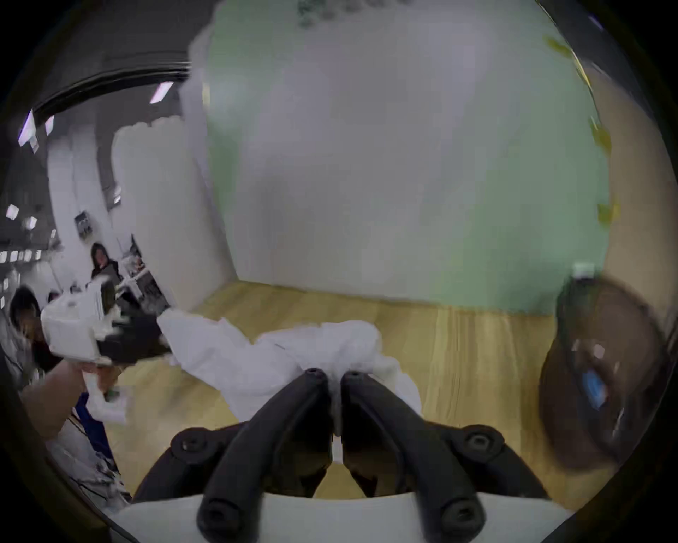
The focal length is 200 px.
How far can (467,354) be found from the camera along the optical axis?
1.041 ft

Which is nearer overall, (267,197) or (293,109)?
(293,109)

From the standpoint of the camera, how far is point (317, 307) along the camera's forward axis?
1.731 ft

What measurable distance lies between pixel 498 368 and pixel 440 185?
1.195 ft

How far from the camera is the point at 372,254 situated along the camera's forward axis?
449 millimetres

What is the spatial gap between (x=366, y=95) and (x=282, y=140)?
0.228 meters

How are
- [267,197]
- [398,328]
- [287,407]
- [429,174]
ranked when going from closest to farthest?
[287,407]
[429,174]
[398,328]
[267,197]

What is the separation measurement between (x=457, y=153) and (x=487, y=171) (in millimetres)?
68

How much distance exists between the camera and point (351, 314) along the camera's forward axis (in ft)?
1.577

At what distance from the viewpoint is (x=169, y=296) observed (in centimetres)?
52.1

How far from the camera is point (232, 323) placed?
0.513 meters

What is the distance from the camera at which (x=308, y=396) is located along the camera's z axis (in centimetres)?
7.2

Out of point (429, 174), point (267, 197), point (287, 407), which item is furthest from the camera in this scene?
point (267, 197)

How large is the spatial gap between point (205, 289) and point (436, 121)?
84.9 centimetres

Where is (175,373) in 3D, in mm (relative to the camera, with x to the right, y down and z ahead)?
(-413, 255, 352)

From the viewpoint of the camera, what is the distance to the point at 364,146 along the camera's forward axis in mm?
357

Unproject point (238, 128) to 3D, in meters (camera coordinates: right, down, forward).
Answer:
(-0.296, -0.425, 0.444)

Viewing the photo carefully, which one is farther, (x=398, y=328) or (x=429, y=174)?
(x=398, y=328)

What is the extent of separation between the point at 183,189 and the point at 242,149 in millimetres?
267

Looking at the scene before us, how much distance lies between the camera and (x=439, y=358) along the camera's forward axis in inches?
12.87

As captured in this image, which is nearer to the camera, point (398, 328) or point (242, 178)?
point (398, 328)

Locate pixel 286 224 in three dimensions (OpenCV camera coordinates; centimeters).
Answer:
(-14.1, -12.7, 51.4)

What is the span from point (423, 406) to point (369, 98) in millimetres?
575
